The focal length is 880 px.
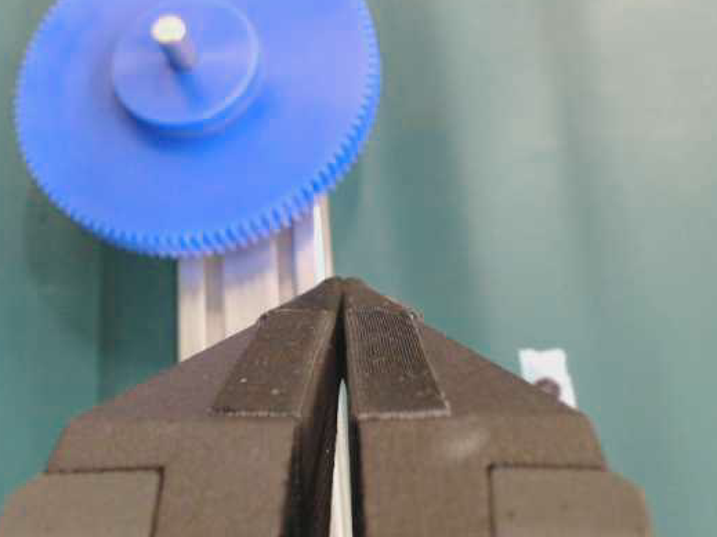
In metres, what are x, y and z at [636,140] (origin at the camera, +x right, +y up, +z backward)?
(0.119, 0.055, -0.375)

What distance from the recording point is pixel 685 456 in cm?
31.6

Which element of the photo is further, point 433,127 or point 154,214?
point 433,127

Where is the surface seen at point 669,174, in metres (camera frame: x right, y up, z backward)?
(0.130, 0.039, -0.366)

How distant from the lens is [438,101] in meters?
0.402

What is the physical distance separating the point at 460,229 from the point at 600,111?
83 millimetres

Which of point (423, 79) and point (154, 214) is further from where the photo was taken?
point (423, 79)

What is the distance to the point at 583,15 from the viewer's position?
1.336 ft

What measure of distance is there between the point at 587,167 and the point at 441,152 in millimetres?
63

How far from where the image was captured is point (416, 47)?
0.417 m

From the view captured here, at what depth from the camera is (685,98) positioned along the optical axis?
38.1cm

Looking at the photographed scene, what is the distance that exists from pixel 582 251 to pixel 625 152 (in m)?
0.051

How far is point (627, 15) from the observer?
0.404 meters

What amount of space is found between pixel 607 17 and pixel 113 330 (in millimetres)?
262

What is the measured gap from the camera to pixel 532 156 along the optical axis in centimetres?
38.0

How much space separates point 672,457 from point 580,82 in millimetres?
170

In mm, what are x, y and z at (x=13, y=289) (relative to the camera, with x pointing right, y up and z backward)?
(-150, -9, -383)

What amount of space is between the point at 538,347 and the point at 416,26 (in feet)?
0.566

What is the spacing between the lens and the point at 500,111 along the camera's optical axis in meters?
0.394

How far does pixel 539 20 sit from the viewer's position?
0.411m
